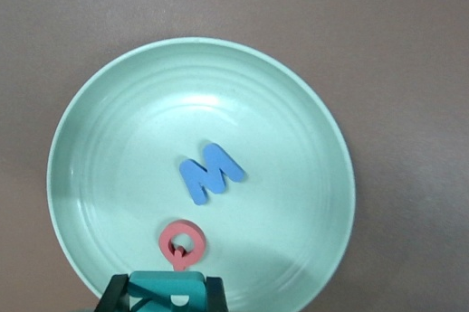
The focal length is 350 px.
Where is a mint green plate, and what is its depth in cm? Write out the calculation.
Pixel: (174, 97)
Endpoints: (52, 148), (354, 204)
Size in pixels = √((354 - 52)² + (204 - 148)²) = 307 px
Real size ≈ 19.5 cm
Distance from the camera = focal length · real size / size in pixels = 350 · 19.5 / 307 = 22.2 cm
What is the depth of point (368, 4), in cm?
20.5
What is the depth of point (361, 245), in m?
0.233
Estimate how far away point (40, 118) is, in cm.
26.2
